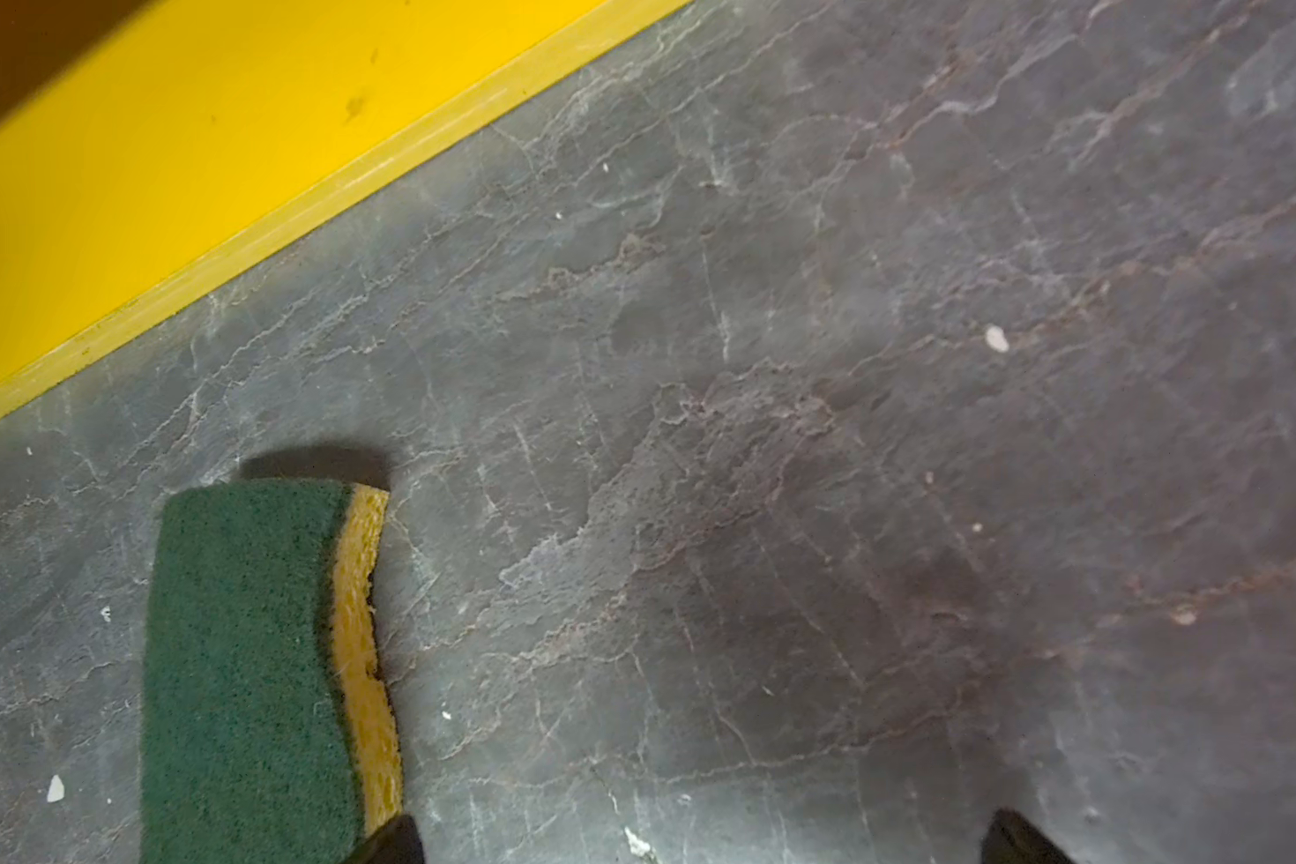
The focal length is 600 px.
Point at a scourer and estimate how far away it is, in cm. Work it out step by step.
Position in the image: (266, 721)
Edges: (143, 708), (392, 716)
Size in pixels = √((392 − 143)² + (716 − 708)²) = 249 px
True size ≈ 6.7 cm
Distance = focal length × true size / size in pixels = 600 × 6.7 / 249 = 16.1 cm
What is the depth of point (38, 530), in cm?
22.5
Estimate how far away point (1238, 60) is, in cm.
12.6
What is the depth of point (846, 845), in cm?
13.1
